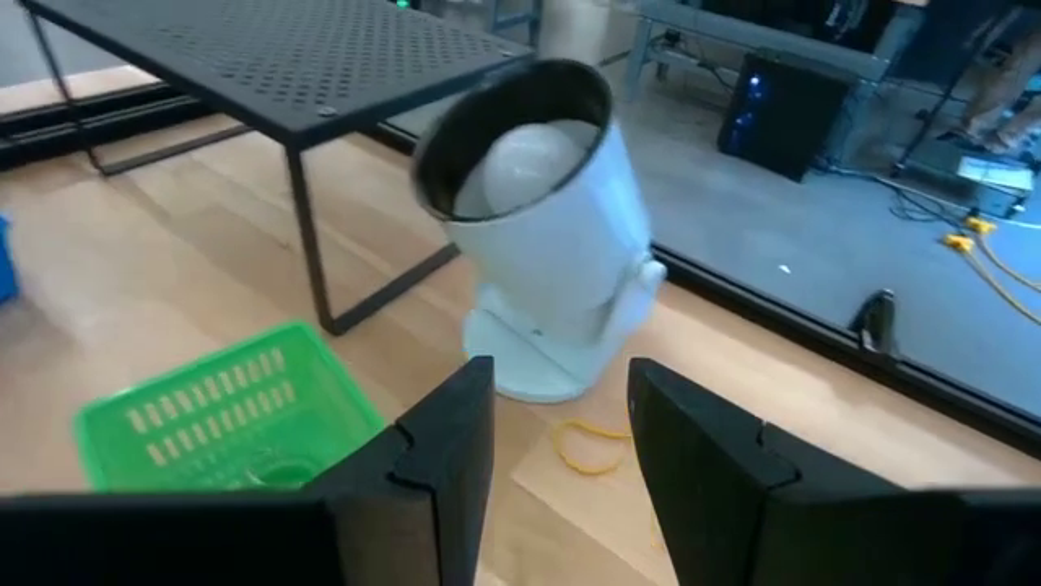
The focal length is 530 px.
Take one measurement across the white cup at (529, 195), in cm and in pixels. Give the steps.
True span ~ 19.8 cm
Endpoints: (494, 81), (589, 385)
Span in the image = sqrt((589 - 494)**2 + (385 - 81)**2) = 318 px
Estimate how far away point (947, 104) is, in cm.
288.8
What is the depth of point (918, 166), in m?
2.649
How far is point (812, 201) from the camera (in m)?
2.411
